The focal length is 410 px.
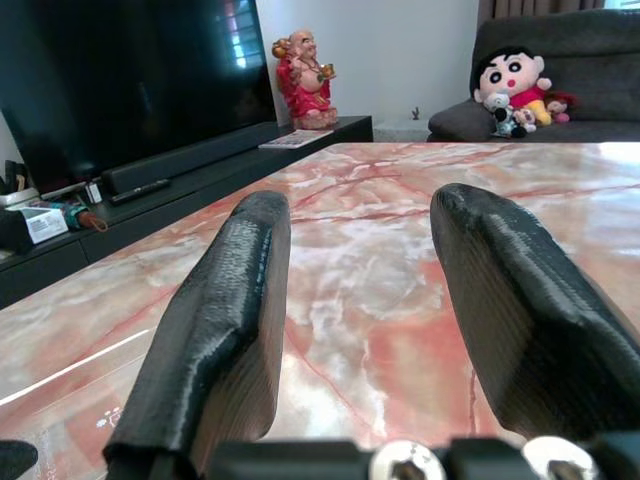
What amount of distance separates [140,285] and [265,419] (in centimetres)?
31.9

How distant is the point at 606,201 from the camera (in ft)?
1.204

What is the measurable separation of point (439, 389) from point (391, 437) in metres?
0.038

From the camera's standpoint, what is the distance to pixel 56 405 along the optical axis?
0.230m

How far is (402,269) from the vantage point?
1.012 feet

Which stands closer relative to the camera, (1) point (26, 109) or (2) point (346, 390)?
(2) point (346, 390)

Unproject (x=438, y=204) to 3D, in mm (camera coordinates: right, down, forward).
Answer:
(29, -6, 90)

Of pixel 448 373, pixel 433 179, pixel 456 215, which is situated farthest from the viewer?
pixel 433 179

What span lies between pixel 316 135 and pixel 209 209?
90.7cm

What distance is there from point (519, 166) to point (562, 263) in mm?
487

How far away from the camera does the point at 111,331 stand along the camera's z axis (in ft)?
0.961

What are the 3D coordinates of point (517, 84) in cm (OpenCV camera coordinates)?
(84.9, -59.9, 162.4)

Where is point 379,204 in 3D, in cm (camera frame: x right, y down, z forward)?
(7.3, -2.8, 43.9)

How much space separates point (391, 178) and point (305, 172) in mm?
146

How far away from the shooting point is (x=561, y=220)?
13.50 inches

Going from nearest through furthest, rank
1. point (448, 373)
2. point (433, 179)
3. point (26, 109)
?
point (448, 373)
point (433, 179)
point (26, 109)

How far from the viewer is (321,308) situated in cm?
27.9

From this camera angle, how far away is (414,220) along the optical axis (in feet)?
1.273

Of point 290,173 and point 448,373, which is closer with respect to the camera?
point 448,373

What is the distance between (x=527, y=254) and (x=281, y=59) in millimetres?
1679

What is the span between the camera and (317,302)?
28.7 centimetres

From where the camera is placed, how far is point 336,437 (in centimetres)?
18.3

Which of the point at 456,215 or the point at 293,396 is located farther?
the point at 293,396
